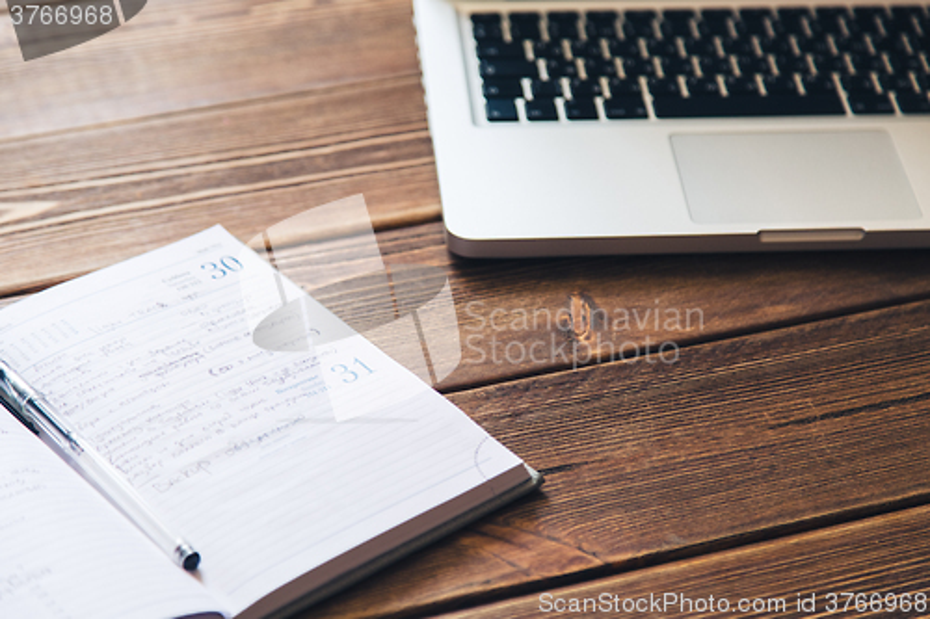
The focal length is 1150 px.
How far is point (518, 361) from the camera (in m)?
0.502
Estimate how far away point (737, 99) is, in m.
0.552
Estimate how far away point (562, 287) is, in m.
0.527
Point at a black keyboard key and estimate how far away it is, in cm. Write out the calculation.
Position in the image: (746, 106)
Endpoints: (653, 108), (841, 105)
Span in pixels = sqrt((841 - 653)^2 + (108 - 105)^2) = 188 px
Real span: about 9.0 cm
Depth = focal length * real span / span in pixels = 1150 * 9.0 / 188 = 55.1 cm
